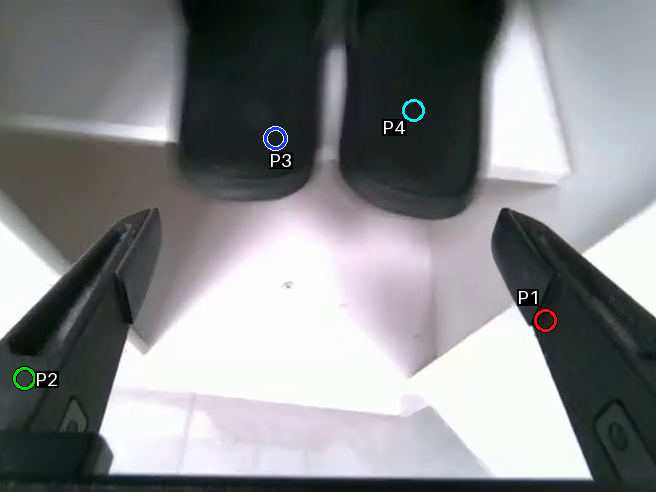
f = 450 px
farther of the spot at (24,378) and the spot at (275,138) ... the spot at (275,138)
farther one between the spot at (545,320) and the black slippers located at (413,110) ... the black slippers located at (413,110)
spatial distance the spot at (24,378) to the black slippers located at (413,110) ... 195 mm
